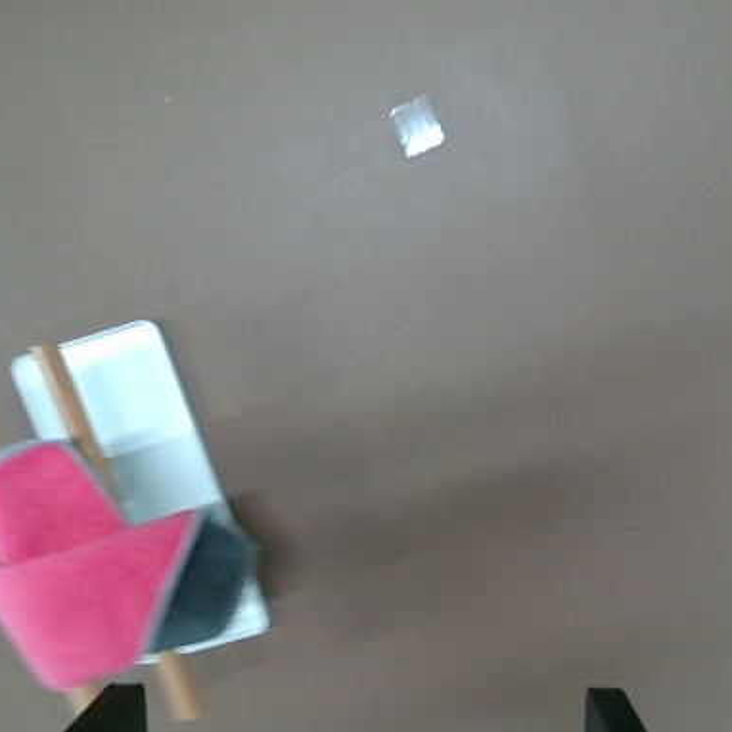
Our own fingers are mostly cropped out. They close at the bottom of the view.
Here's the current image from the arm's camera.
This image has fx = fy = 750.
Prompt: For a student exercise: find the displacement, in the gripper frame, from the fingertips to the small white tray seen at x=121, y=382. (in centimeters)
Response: left by 19.6 centimetres, up by 5.8 centimetres, forward by 35.9 centimetres

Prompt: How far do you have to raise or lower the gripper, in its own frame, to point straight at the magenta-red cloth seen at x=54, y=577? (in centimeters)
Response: down by 4.4 centimetres

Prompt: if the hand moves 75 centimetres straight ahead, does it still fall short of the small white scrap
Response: no

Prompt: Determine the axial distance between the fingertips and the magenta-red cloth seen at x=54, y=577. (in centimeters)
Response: 23.5 centimetres

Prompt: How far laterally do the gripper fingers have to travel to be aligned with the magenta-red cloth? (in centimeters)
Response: left by 18.7 centimetres

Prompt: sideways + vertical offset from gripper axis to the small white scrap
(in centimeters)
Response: right by 0.9 centimetres, up by 22.4 centimetres

